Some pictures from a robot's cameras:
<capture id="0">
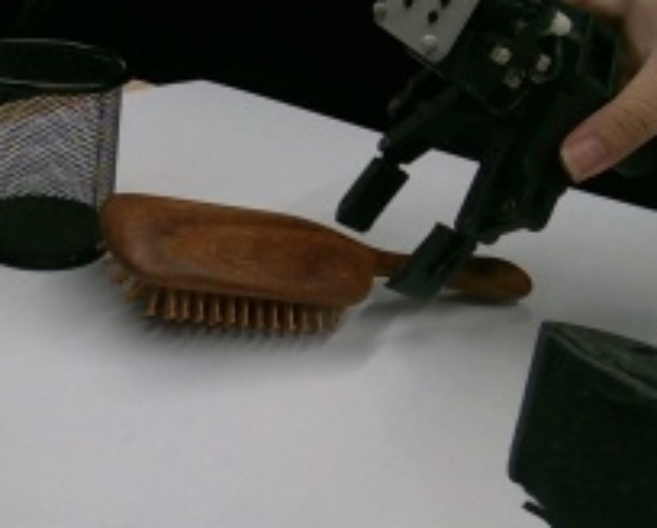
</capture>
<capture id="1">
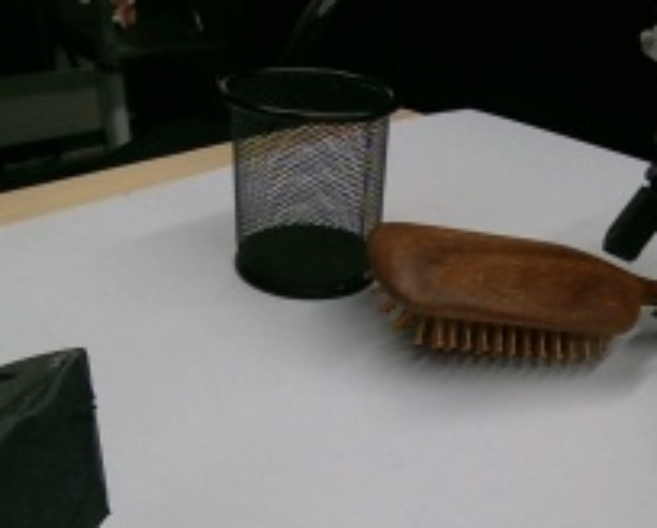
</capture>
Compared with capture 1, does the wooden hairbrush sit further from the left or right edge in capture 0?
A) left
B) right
B)
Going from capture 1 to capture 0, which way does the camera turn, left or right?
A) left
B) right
B)
